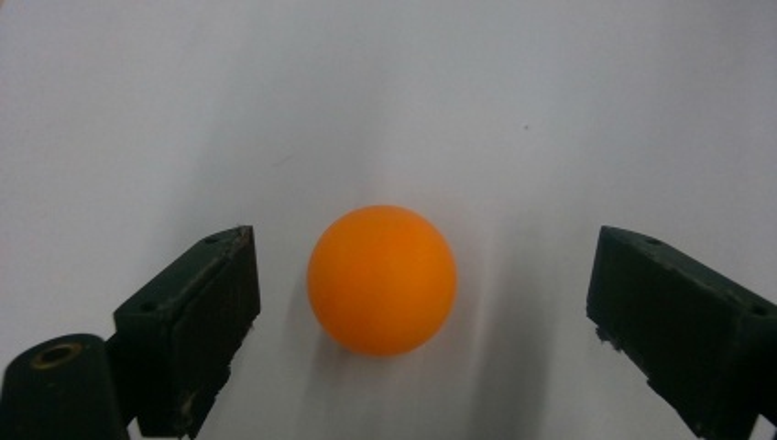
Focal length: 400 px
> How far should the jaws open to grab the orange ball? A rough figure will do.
Somewhere near 39 mm.
